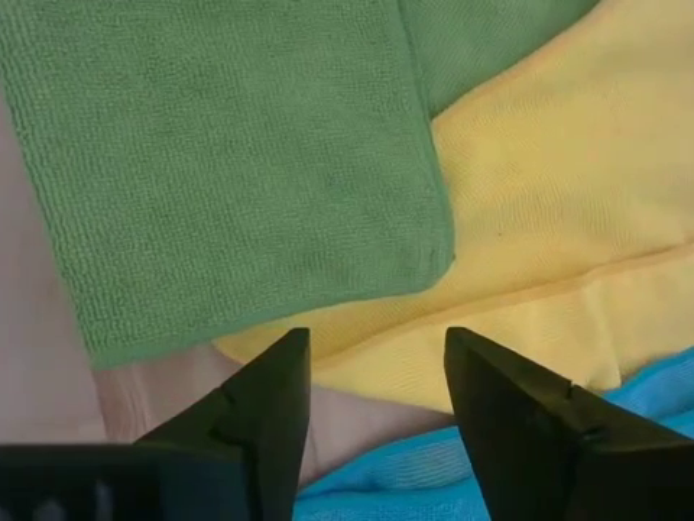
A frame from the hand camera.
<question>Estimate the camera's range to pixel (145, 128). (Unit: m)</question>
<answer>0.170 m</answer>
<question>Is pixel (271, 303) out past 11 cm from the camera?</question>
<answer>Yes</answer>
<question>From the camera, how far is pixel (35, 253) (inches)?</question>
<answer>6.3 in</answer>
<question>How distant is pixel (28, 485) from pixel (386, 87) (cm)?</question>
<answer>18.4 cm</answer>
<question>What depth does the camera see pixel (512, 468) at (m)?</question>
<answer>0.077 m</answer>
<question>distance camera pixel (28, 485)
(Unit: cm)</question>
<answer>3.4 cm</answer>
